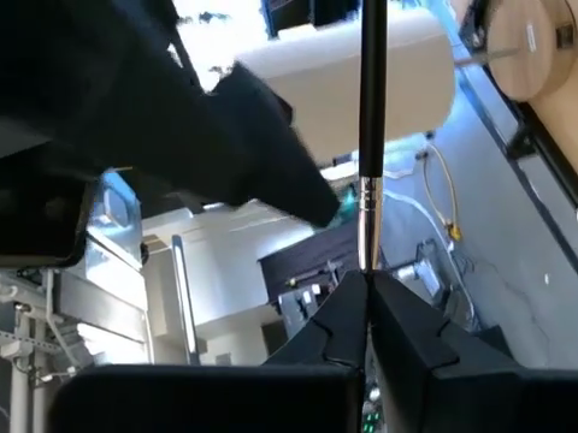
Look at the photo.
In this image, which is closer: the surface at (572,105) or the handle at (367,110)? handle at (367,110)
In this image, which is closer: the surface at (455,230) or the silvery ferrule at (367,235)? silvery ferrule at (367,235)
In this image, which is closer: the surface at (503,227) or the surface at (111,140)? surface at (111,140)
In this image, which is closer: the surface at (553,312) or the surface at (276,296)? surface at (553,312)
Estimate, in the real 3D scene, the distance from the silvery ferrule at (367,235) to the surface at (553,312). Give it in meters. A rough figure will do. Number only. 2.36
